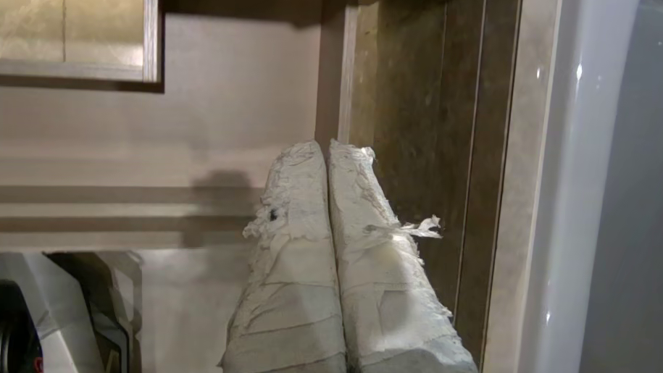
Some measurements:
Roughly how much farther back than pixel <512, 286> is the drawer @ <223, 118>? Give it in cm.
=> 17.9 cm.
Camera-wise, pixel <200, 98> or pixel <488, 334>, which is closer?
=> Pixel <488, 334>.
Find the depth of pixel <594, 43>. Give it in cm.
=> 52.6 cm.
